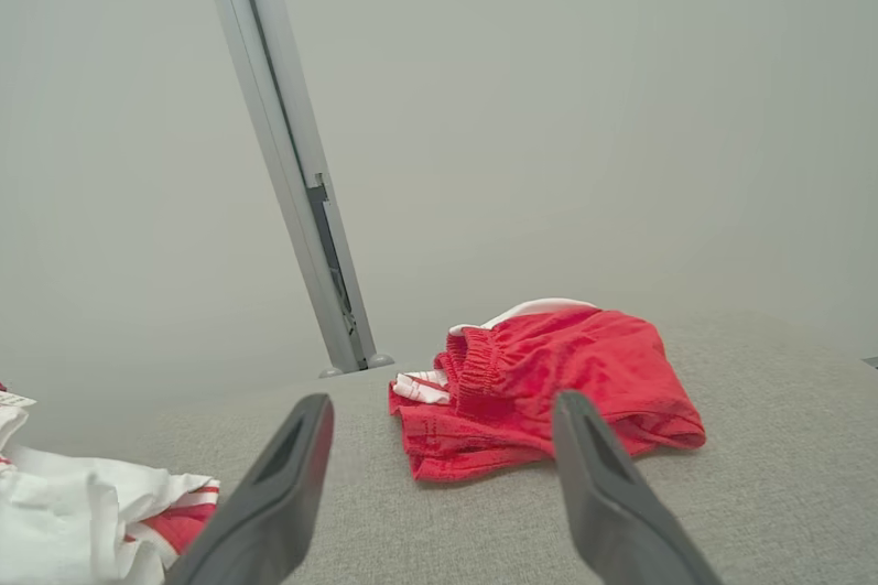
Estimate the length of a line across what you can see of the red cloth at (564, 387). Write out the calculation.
Actual span ≈ 15.8 cm
Endpoints: (391, 411), (674, 372)
Span in the image = √((674 − 391)² + (411 − 372)²) = 286 px
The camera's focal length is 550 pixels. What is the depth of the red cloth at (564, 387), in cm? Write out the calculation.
Depth = focal length × actual span / span in the image = 550 × 15.8 / 286 = 30.4 cm
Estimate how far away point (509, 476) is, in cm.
29.9
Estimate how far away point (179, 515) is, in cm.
28.7
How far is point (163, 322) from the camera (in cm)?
73.1
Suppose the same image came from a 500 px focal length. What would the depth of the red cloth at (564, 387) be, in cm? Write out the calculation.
Depth = focal length × actual span / span in the image = 500 × 15.8 / 286 = 27.6 cm
